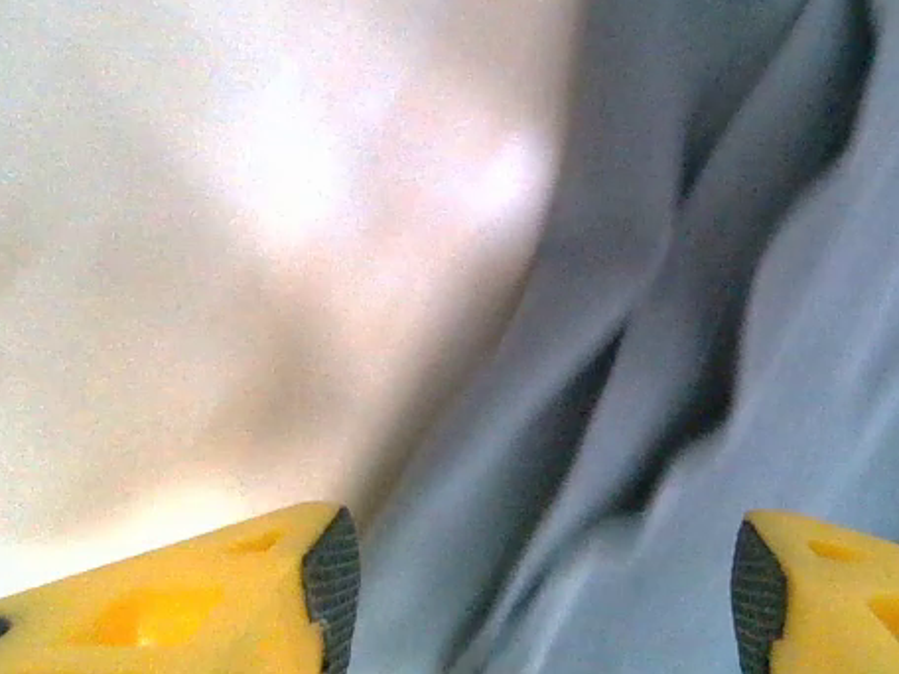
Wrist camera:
Do you know how far the fingertips are from the blue-grey cloth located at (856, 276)?
[a] 2.1 inches [b] 3.9 inches
b
